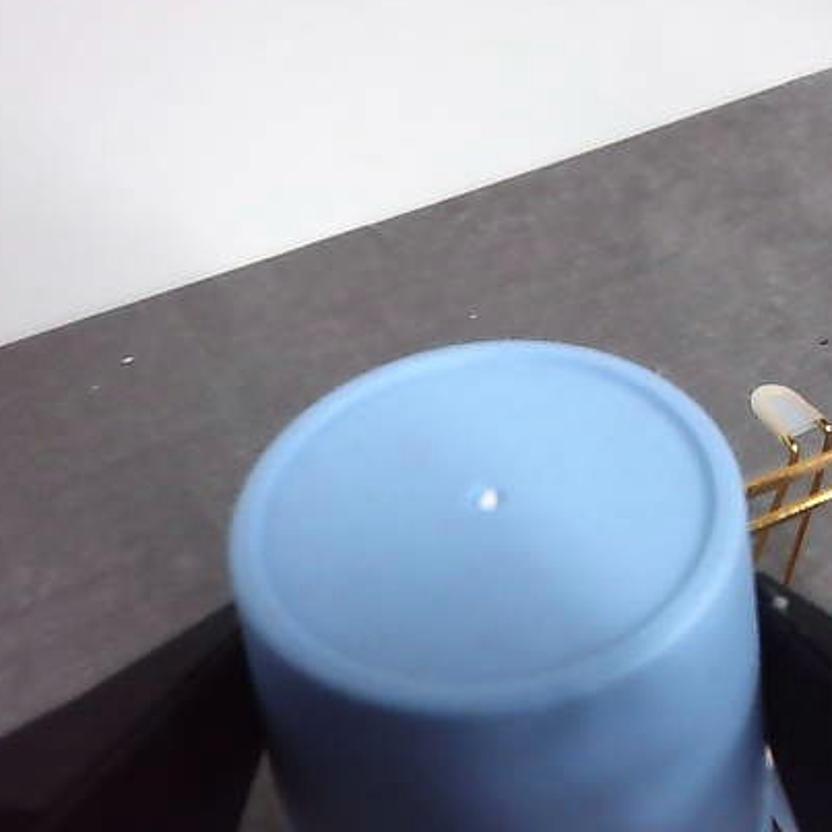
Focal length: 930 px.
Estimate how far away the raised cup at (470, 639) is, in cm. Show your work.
Actual span ≈ 5.3 cm
Endpoints: (249, 656), (755, 618)
Apparent span = √((755 − 249)² + (656 − 618)²) = 507 px
Distance from the camera = focal length × actual span ÷ apparent span = 930 × 5.3 ÷ 507 = 9.7 cm
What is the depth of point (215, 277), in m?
0.66
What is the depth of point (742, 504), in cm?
9.7
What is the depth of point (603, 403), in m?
0.11
